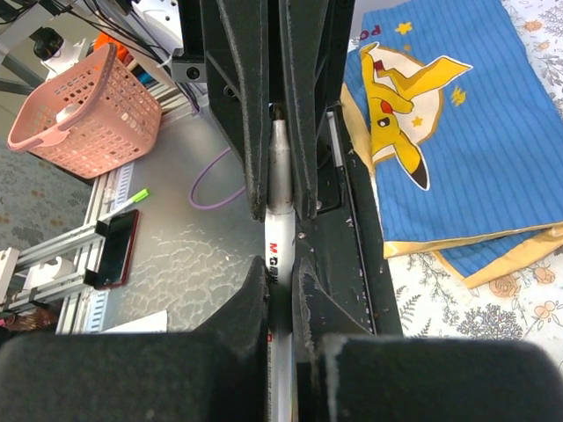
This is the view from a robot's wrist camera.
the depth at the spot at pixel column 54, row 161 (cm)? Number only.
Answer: 81.7
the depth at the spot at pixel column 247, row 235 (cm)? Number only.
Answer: 59.9
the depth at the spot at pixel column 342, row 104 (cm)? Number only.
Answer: 61.2
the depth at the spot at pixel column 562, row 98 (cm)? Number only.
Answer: 46.7
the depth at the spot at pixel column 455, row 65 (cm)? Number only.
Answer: 55.6
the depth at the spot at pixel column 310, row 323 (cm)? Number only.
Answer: 8.0
